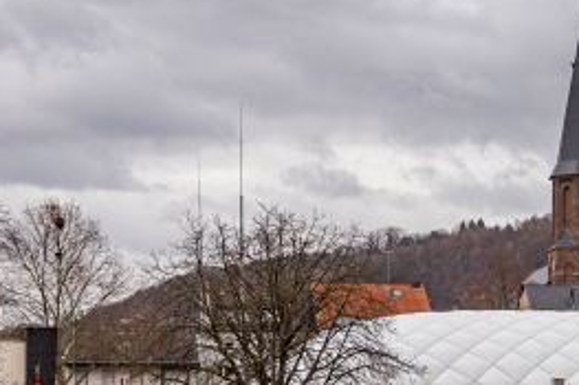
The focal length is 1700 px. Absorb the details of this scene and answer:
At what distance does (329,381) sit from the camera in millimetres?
65168

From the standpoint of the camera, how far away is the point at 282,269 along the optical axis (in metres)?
65.9

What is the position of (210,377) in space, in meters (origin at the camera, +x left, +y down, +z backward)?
(3.19, 7.46, -68.55)

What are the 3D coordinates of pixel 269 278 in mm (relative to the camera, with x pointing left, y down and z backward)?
(759, 3293, -65183)

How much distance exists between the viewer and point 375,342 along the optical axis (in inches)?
2617

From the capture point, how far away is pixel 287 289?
6487 centimetres

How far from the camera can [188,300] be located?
6680 centimetres

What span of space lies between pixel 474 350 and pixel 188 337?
44.3 ft

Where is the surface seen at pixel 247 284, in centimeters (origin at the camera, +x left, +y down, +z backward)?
(162, 359, -6604)

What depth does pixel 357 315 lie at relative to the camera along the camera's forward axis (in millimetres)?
66325

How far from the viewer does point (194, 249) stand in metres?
71.3

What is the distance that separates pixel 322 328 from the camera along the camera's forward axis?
216 ft

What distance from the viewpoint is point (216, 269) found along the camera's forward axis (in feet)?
232
